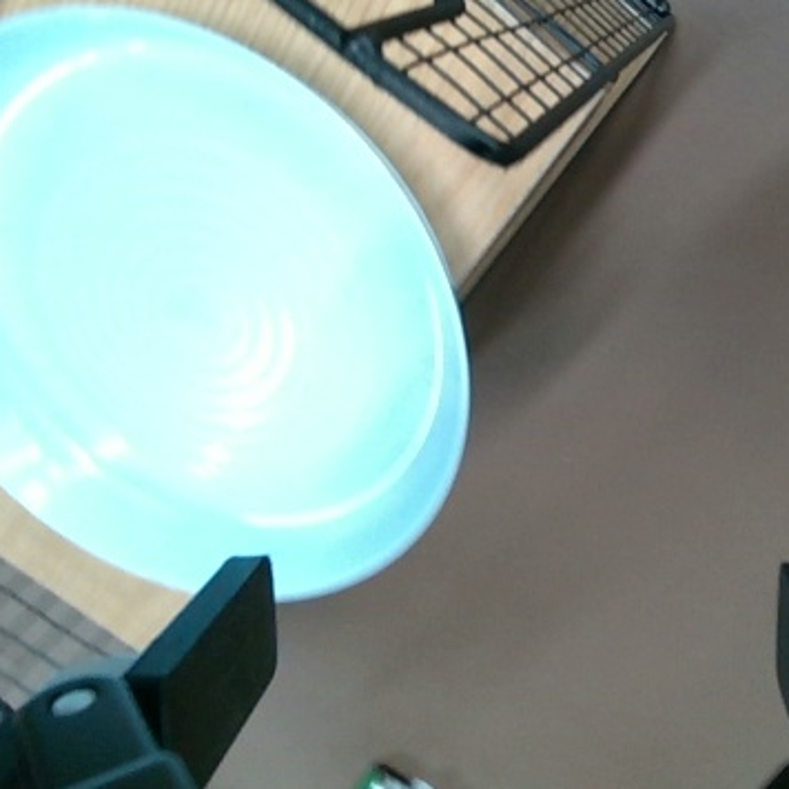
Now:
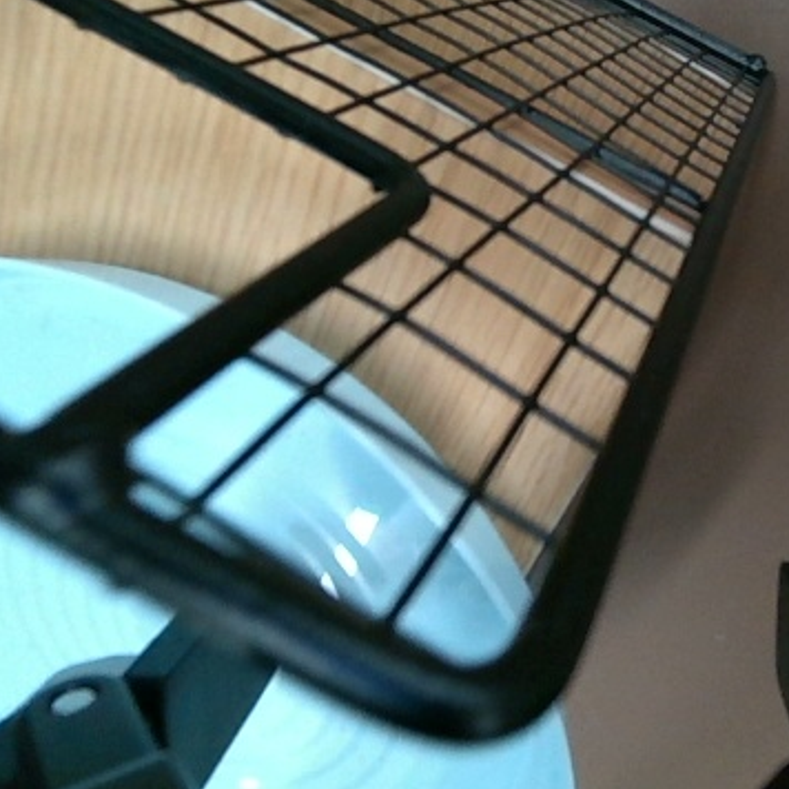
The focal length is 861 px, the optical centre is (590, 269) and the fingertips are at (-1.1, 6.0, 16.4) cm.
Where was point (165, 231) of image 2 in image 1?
[254, 22]
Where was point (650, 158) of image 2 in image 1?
[575, 36]
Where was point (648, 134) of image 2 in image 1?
[576, 23]
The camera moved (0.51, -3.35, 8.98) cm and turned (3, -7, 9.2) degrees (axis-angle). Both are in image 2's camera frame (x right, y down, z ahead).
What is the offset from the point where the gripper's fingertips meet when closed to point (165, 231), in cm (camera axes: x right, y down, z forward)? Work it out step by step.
Same point in image 1: (254, 22)
Lens distortion: small
With the camera's turn undone = (254, 22) rotated by (-3, 7, -9.2) degrees = (344, 124)
Shift in x = 344 - 165 = 179 px
Pixels from centre = 344 - 590 = -246 px
Depth = (focal length × move right - pixels from centre × move ahead) / shift = (861 × 0.51 - (-246) × 8.98) / 179 = (439.11 - (-2209.08)) / 179 = 2648.19 / 179 = 14.8 cm
Right of the camera = (x - centre x) × depth / focal length = (165 - 590) × 14.8 / 861 = -7.3 cm
Down from the camera = (y - centre y) × depth / focal length = (231 - 269) × 14.8 / 861 = -0.7 cm
From the fingertips = (right, down, depth) - fingertips = (-7.3, -0.7, 14.8) - (-1.1, 6.0, 16.4) = (-6.2, -6.7, -1.6) cm
Between the fingers? no
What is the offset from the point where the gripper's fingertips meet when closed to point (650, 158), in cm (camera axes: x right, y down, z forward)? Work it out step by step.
Same point in image 1: (575, 36)
Lens distortion: small
With the camera's turn undone = (575, 36) rotated by (-3, 7, -9.2) degrees = (646, 80)
Shift in y = 80 - 158 = -78 px
Pixels from centre = 80 - 269 = -189 px
Depth = (focal length × move down - pixels from centre × move ahead) / shift = (861 × (-3.35) - (-189) × 8.98) / (-78) = (-2884.35 - (-1697.22)) / (-78) = -1187.13 / (-78) = 15.2 cm
Right of the camera = (x - centre x) × depth / focal length = (650 - 590) × 15.2 / 861 = 1.1 cm
Down from the camera = (y - centre y) × depth / focal length = (158 - 269) × 15.2 / 861 = -2.0 cm
From the fingertips = (right, down, depth) - fingertips = (1.1, -2.0, 15.2) - (-1.1, 6.0, 16.4) = (2.2, -8.0, -1.2) cm
Between the fingers? no
